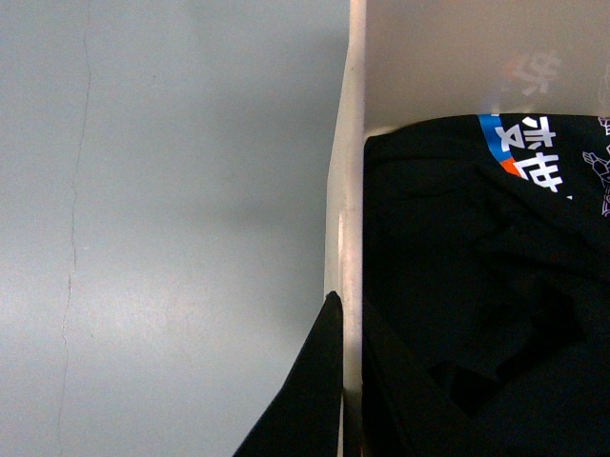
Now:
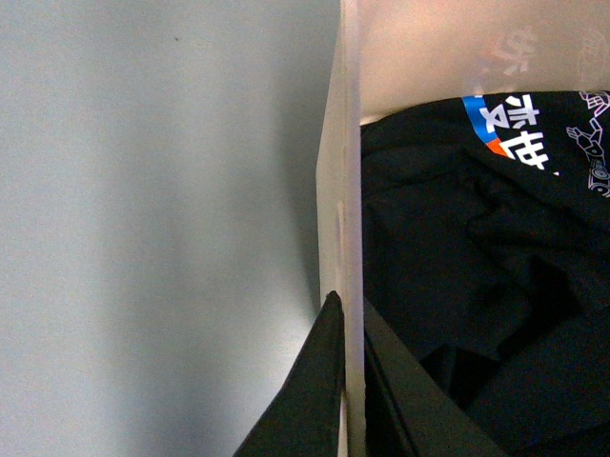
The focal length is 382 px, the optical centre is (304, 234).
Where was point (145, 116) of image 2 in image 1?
[177, 112]
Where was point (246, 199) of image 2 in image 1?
[275, 198]
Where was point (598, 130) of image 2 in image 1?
out of view
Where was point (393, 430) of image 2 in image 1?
on the gripper
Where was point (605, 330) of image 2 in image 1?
out of view
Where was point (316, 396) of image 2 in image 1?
on the gripper
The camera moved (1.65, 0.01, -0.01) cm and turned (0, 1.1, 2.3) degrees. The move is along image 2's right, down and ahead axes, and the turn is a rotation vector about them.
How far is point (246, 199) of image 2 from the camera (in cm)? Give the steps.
Match in image 1: (275, 198)
Lens distortion: small
Without the rotation = (275, 198) rotated by (0, -1.1, -2.3) degrees = (266, 199)
Parallax in x = 266 - 246 = 20 px
Pixels from centre = 266 - 304 = -38 px
Depth = (focal length · move right - pixels from centre · move ahead) / parallax = (382 · 1.65 - (-38) · (-0.01)) / 20 = (630.3 - 0.38) / 20 = 629.92 / 20 = 31.5 cm
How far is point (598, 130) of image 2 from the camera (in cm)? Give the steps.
Match in image 1: out of view, so can't triangulate
Estimated depth ≈ 25.2 cm
